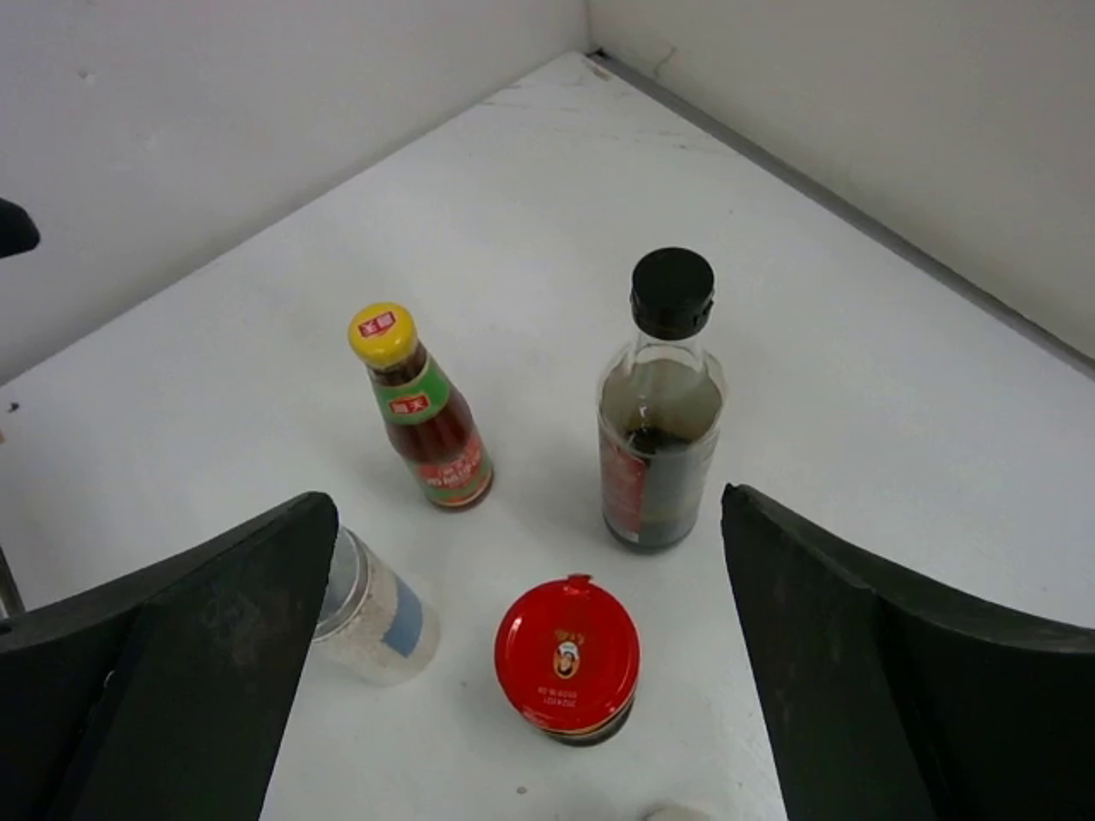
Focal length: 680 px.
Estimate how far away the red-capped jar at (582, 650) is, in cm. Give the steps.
Physical span ≈ 6.3 cm
Edge pixels: (521, 712), (624, 609)
Apparent span = √((624 − 521)² + (712 − 609)²) = 146 px
Depth = focal length × physical span / apparent span = 680 × 6.3 / 146 = 29.3 cm
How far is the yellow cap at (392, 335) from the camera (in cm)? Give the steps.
Physical span ≈ 3.2 cm
Edge pixels: (349, 335), (416, 335)
Apparent span = 416 − 349 = 67 px
Depth = focal length × physical span / apparent span = 680 × 3.2 / 67 = 32.5 cm
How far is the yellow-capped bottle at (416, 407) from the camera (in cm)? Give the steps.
Physical span ≈ 4.6 cm
Edge pixels: (385, 426), (454, 385)
Apparent span = √((454 − 385)² + (426 − 385)²) = 80 px
Depth = focal length × physical span / apparent span = 680 × 4.6 / 80 = 39.1 cm
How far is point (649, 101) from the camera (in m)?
0.686
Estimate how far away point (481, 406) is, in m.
0.524
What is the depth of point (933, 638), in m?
0.068
